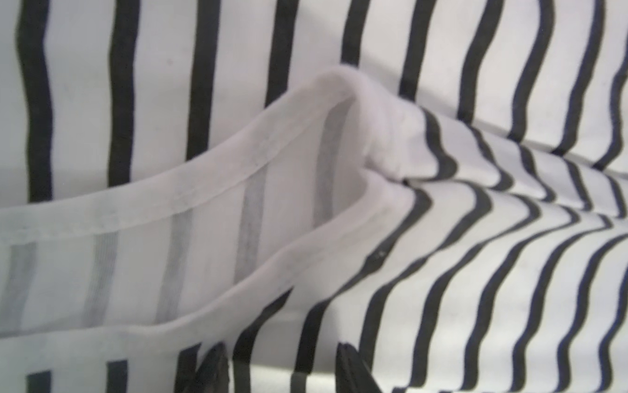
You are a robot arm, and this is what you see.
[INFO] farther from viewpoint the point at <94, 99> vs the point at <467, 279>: point at <467, 279>
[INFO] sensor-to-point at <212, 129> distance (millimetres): 83
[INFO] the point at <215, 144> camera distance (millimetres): 84
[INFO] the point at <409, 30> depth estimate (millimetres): 92
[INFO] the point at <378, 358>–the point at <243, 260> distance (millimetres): 60
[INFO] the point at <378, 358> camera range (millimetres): 115
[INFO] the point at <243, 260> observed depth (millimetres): 93
